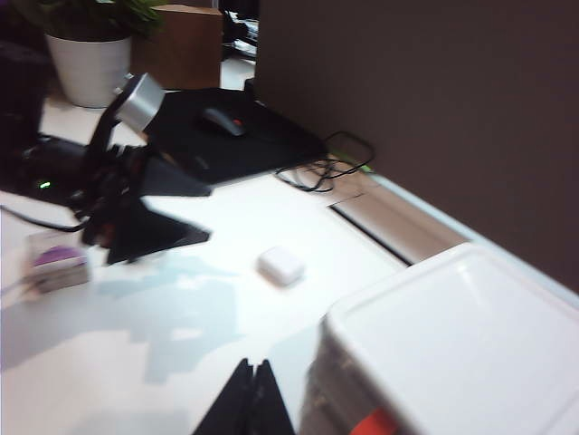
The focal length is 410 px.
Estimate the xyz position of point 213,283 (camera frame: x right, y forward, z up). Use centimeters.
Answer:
(-9.5, 48.6, -7.9)

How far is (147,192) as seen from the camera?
426 mm

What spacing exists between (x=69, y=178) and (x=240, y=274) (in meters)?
0.23

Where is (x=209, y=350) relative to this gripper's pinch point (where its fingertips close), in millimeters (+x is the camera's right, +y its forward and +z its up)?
(-76, 314, -96)

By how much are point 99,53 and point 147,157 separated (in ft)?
1.68

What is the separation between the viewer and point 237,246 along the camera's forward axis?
54.6 cm

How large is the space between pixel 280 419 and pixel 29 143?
344 millimetres

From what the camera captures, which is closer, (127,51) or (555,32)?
(555,32)

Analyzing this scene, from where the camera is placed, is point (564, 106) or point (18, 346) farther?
point (564, 106)

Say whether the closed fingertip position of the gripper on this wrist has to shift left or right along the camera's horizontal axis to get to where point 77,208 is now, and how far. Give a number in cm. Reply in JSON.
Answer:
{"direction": "left", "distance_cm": 17.0}

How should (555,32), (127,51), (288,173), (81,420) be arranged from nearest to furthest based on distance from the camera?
(81,420)
(555,32)
(288,173)
(127,51)

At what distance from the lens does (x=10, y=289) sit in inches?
17.29

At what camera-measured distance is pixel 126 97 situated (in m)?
0.31

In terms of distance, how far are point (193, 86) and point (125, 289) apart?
64.4cm

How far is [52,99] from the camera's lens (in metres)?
0.86

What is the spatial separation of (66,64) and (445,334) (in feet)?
2.76

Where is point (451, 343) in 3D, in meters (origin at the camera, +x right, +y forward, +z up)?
(0.095, 0.251, -0.077)

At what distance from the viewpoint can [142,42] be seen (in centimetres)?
86.4

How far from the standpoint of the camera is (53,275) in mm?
439

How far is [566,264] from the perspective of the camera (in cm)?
51.7

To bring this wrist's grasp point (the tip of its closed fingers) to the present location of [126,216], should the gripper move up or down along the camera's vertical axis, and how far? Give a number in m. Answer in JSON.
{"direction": "up", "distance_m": 0.037}

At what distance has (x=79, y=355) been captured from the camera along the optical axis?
38.6 cm

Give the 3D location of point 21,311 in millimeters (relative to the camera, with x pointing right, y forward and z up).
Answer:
(-277, 418, -96)

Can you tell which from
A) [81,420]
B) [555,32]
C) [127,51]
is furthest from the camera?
[127,51]

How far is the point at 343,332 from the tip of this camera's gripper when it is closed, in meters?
0.16

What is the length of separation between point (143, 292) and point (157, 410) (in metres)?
0.14

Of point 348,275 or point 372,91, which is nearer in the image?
point 348,275
